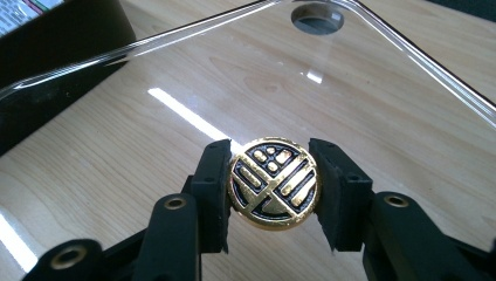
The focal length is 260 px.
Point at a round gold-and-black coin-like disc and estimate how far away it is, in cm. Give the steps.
Location: (273, 178)
Endpoints: (264, 139), (281, 229)
Apparent size = √((281 − 264)² + (229 − 139)²) = 92 px
Physical size ≈ 2.8 cm
Distance = focal length × physical size / apparent size = 260 × 2.8 / 92 = 7.9 cm
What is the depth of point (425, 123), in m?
0.18
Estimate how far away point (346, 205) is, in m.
0.07
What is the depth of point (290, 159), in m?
0.08
